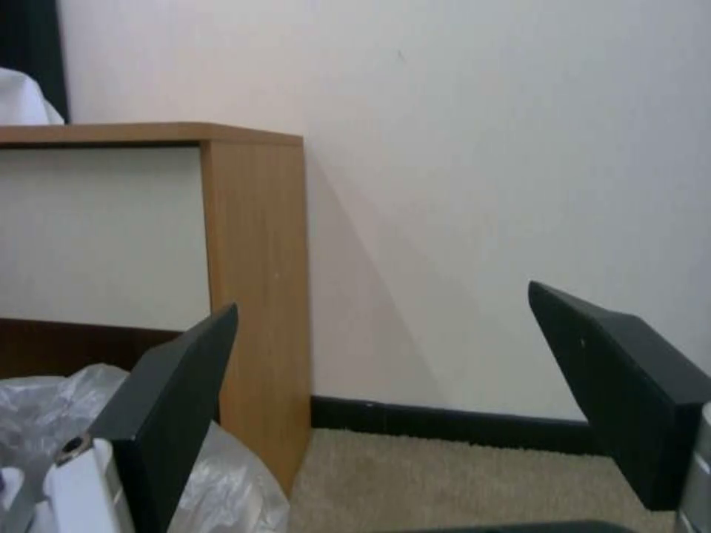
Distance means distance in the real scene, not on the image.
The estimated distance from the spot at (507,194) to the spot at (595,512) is 410 millimetres.
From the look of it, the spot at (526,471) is 639 millimetres from the camera.
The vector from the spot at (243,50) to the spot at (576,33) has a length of 565 millimetres.
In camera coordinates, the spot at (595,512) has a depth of 566 millimetres.
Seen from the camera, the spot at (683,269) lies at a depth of 595 millimetres.
